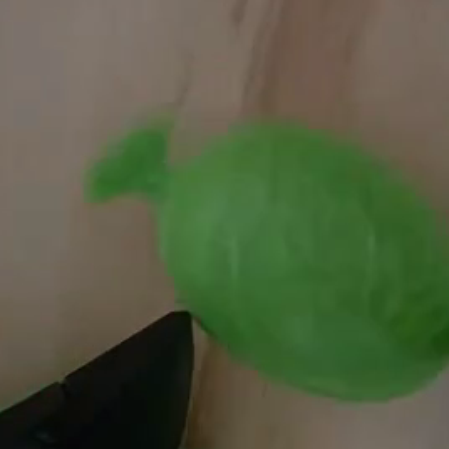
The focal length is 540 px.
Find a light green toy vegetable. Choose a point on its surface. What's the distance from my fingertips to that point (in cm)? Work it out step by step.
Where the fingertips would meet: at (335, 343), depth ~ 11.0 cm
Light green toy vegetable: at (317, 268), depth ~ 10.2 cm
Forward = object depth - fingertip depth = 10.2 - 11.0 = -0.8 cm
Right of the fingertips ~ -0.4 cm
Down from the fingertips ~ -1.5 cm
Straight-line distance = sqrt(forward**2 + right**2 + down**2) = sqrt((-0.8)**2 + (-0.4)**2 + (-1.5)**2) = 1.7 cm
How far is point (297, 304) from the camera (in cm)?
10.4
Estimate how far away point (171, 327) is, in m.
0.096
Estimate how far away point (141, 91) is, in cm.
13.9
